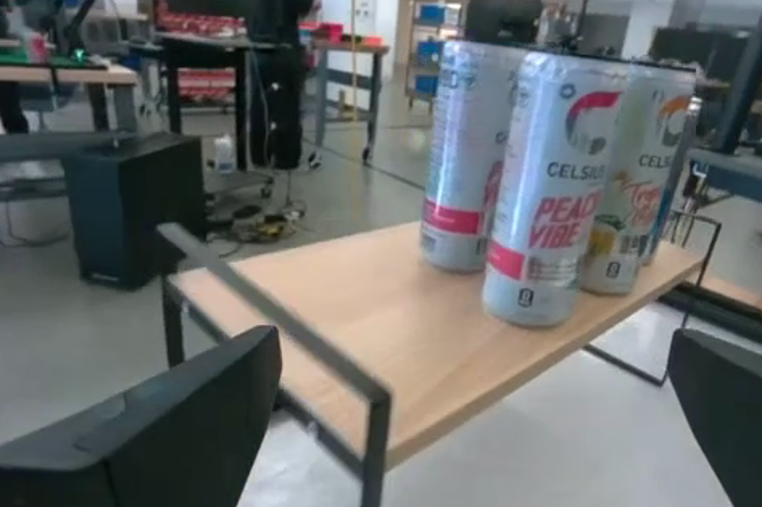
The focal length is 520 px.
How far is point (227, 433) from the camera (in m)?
0.083
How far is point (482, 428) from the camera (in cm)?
47.3
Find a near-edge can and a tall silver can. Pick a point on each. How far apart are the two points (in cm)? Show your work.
Near-edge can: pixel (659, 92), depth ≈ 32.3 cm
Tall silver can: pixel (477, 66), depth ≈ 32.1 cm
Offset across the image ≈ 11.5 cm
Depth offset = 32.3 - 32.1 = 0.2 cm
Total distance = √(offset across the image² + depth offset²) = √(11.5² + 0.2²) = 11.5 cm
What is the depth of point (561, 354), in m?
0.317
